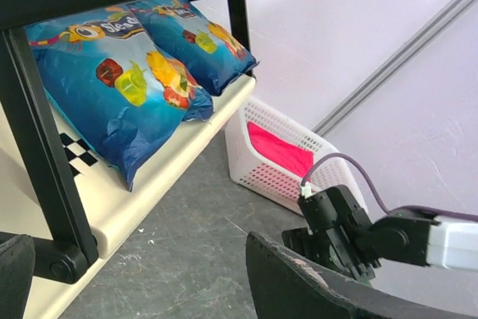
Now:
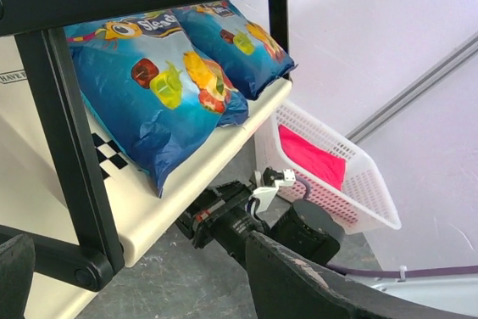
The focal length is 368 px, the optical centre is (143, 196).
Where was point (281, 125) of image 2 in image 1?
[250, 122]
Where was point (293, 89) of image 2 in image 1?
[257, 86]
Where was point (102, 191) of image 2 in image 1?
[73, 186]
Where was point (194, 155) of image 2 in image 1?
[162, 150]
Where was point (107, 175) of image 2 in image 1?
[77, 172]
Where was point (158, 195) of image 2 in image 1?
[129, 189]
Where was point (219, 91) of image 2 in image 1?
[183, 88]
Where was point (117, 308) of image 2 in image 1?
[98, 307]
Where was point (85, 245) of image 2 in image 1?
[58, 239]
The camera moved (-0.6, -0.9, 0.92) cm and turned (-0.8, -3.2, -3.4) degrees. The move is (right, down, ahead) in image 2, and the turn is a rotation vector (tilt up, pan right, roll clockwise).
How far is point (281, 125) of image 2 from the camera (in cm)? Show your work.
In image 1: (250, 122)
Lens distortion: small
Corrected for the turn = (250, 122) rotated by (0.8, 3.2, 3.4) degrees = (277, 122)
Shift in x = 277 - 281 = -4 px, too small to triangulate
Depth by eye ≈ 89.2 cm
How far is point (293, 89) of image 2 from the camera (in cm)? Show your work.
In image 1: (257, 86)
Lens distortion: small
Corrected for the turn = (257, 86) rotated by (0.8, 3.2, 3.4) degrees = (287, 86)
Shift in x = 287 - 293 = -6 px, too small to triangulate
Depth by eye ≈ 87.1 cm
